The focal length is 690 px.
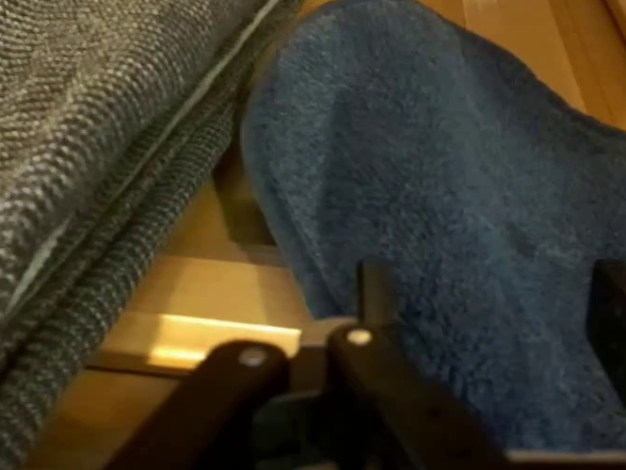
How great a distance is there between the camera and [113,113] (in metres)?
0.201

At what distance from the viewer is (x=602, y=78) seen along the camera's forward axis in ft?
1.219

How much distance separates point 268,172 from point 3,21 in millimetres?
125

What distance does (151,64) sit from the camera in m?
0.226

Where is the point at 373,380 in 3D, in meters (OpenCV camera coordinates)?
(0.009, 0.023, 0.107)

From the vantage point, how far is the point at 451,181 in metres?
0.196

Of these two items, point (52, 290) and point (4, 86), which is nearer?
point (52, 290)

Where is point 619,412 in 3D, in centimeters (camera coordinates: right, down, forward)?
(7.2, 4.1, 15.5)

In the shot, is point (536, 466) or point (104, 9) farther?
point (104, 9)

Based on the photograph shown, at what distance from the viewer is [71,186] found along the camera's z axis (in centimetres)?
17.9

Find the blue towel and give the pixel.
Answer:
(479,160)

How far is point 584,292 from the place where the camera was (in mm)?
179

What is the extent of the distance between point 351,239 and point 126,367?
73 mm

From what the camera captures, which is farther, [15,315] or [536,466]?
[15,315]

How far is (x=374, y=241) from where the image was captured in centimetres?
18.7

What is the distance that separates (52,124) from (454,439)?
14.5cm

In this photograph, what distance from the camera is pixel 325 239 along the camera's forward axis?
7.45 inches

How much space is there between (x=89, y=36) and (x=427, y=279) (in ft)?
0.482
